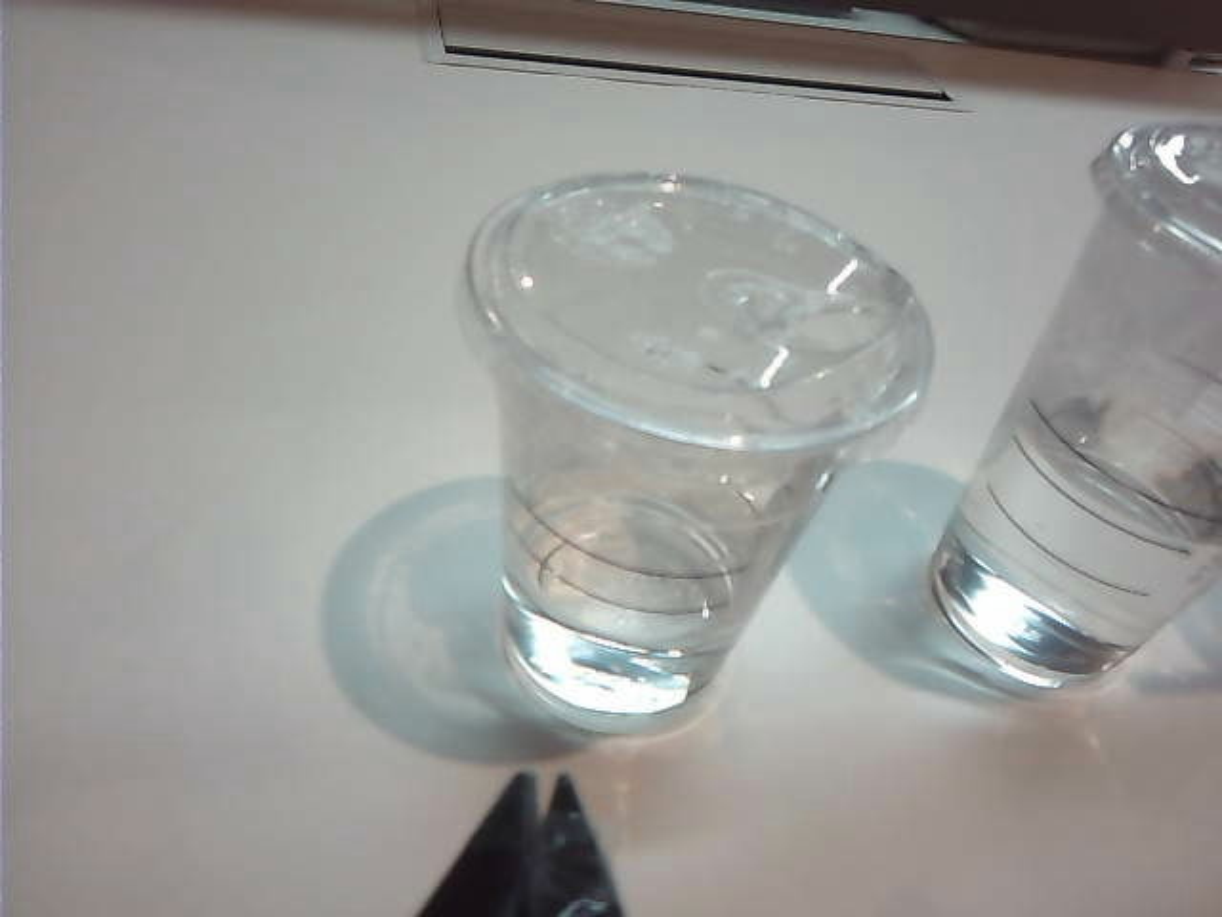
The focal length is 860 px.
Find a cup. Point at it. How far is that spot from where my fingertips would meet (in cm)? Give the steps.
Where the fingertips would meet: at (542, 808), depth ~ 9.5 cm
Cup: at (697, 348), depth ~ 16.5 cm
Ahead = object depth - fingertip depth = 16.5 - 9.5 = 7.0 cm
Right of the fingertips ~ 2.3 cm
Down from the fingertips ~ -5.9 cm
Total distance = sqrt(ahead**2 + right**2 + down**2) = sqrt(7.0**2 + 2.3**2 + (-5.9)**2) = 9.4 cm
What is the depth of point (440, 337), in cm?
35.1
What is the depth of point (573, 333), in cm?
16.0
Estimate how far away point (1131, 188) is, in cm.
19.6
